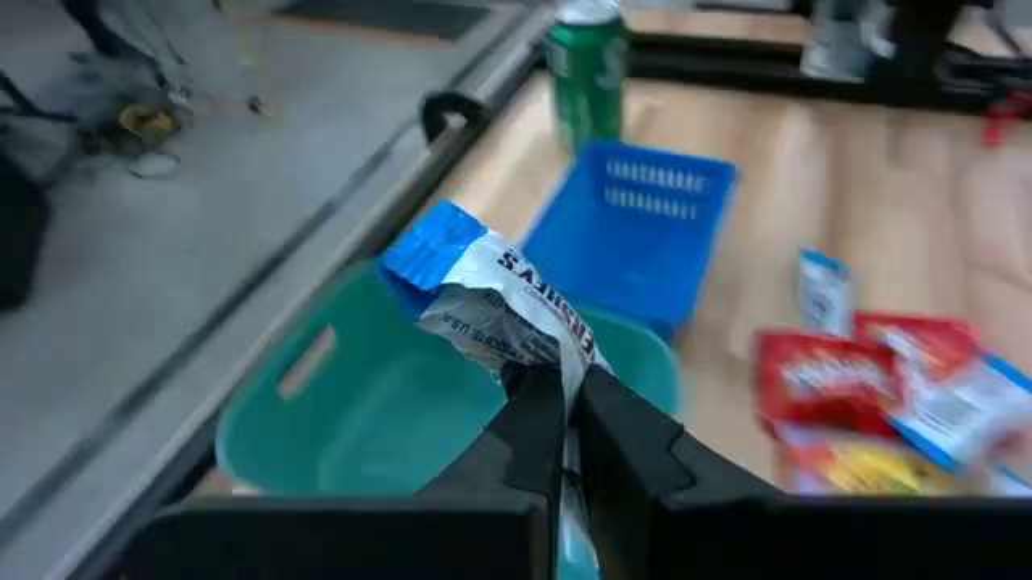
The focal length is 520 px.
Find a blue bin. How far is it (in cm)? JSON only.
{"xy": [618, 247], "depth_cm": 40.3}
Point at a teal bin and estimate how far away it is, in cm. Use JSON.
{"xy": [360, 408], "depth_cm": 33.1}
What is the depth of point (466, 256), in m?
0.090
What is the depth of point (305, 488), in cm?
29.0
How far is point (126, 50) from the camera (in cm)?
268.8
